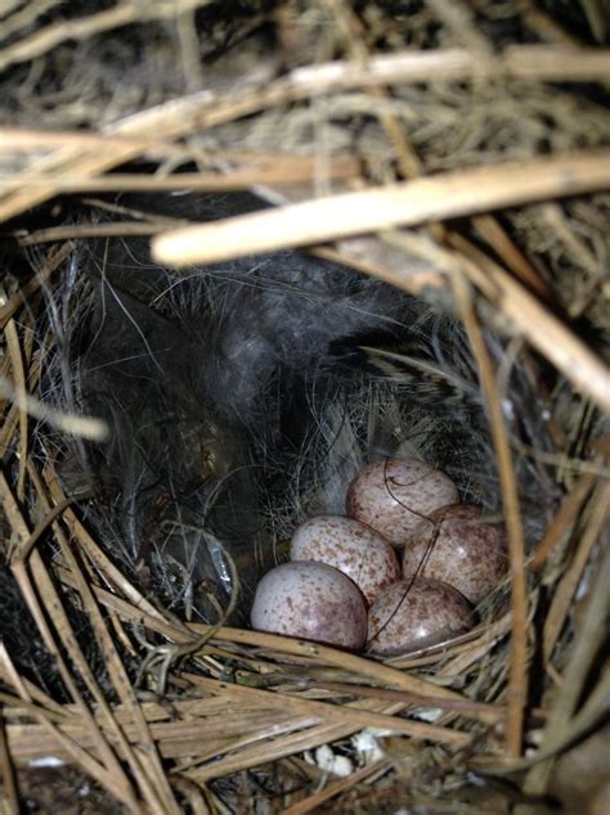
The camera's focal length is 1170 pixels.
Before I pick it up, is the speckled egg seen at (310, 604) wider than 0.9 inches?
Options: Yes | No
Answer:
No
